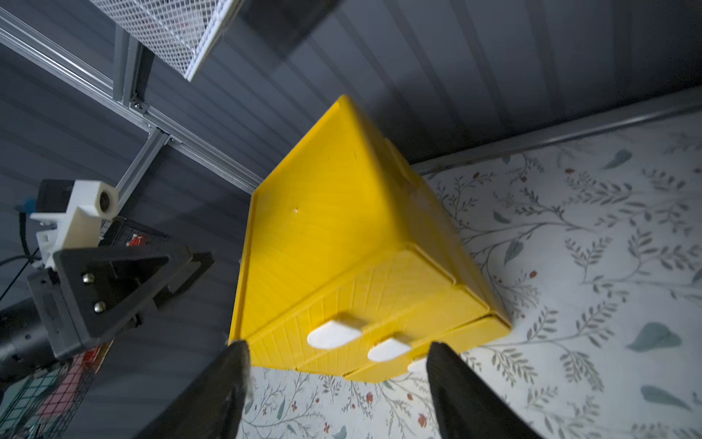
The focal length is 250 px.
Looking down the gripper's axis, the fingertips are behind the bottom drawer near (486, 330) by one hundred ten millimetres.
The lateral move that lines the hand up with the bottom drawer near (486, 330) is one hundred forty-four millimetres to the right.
